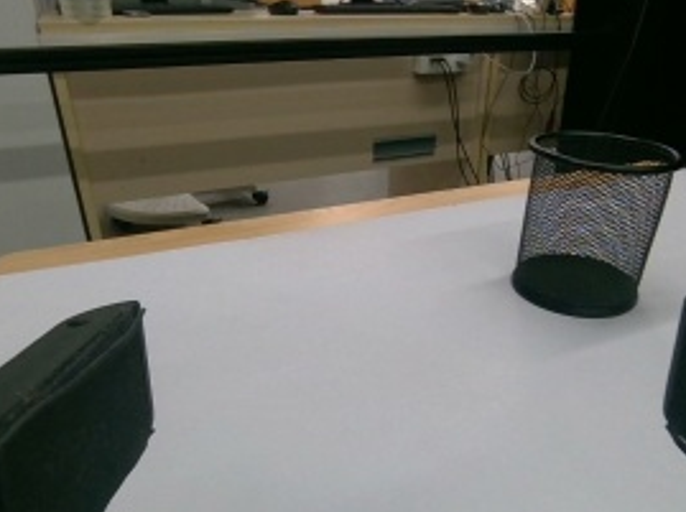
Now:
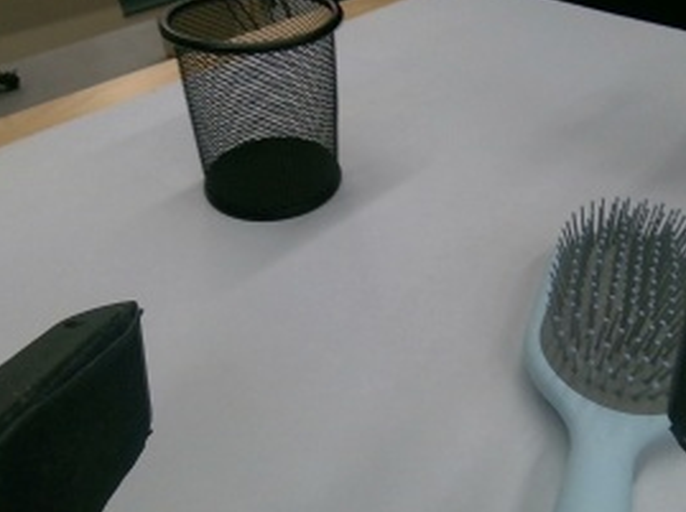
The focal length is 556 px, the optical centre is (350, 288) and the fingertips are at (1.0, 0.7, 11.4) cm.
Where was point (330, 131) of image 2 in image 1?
[637, 262]
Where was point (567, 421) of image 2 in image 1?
out of view
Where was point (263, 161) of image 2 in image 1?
[571, 270]
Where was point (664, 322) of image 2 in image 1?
out of view
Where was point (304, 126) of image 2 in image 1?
[613, 252]
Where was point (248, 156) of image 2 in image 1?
[558, 263]
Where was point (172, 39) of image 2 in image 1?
[542, 155]
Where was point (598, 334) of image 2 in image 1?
out of view
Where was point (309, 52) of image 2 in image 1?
[651, 183]
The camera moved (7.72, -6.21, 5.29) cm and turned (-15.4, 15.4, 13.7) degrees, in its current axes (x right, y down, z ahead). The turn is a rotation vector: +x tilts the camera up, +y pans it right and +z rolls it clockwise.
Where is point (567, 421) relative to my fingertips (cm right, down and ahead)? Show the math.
Match in image 1: out of view, so can't triangulate
Estimated depth ≈ 19.9 cm
Right of the camera = (x - centre x) * depth / focal length = (567 - 350) * 19.9 / 556 = 7.8 cm
Down from the camera = (y - centre y) * depth / focal length = (421 - 288) * 19.9 / 556 = 4.8 cm
From the fingertips = (right, down, depth) - fingertips = (7.8, 4.8, 19.9) - (1.0, 0.7, 11.4) = (6.8, 4.1, 8.5) cm
Would closing now pinch that exact spot? no
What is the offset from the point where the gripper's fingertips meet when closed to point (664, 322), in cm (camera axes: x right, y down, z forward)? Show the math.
Match in image 1: out of view, so can't triangulate
Estimated depth ≈ 19.6 cm
Right of the camera = (x - centre x) * depth / focal length = (664 - 350) * 19.6 / 556 = 11.1 cm
Down from the camera = (y - centre y) * depth / focal length = (322 - 288) * 19.6 / 556 = 1.2 cm
From the fingertips = (right, down, depth) - fingertips = (11.1, 1.2, 19.6) - (1.0, 0.7, 11.4) = (10.1, 0.5, 8.2) cm
Would closing now pinch that exact spot? no
